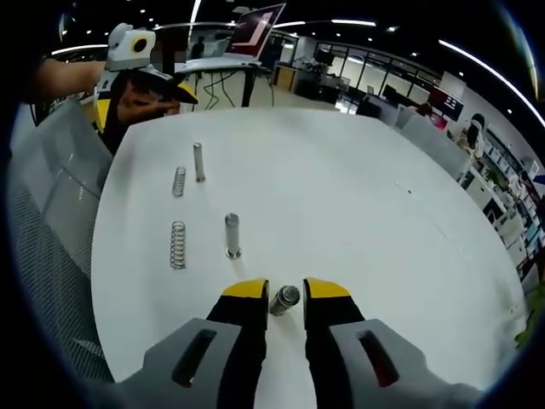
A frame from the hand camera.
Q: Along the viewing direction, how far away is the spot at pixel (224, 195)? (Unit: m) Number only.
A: 0.238
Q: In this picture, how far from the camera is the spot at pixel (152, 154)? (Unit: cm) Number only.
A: 27.8
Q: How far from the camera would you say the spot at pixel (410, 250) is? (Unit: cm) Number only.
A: 22.2
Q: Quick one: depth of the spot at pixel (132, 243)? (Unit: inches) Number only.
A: 6.1
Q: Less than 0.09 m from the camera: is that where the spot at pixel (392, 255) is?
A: No
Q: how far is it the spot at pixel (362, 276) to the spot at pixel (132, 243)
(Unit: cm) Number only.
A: 27.3
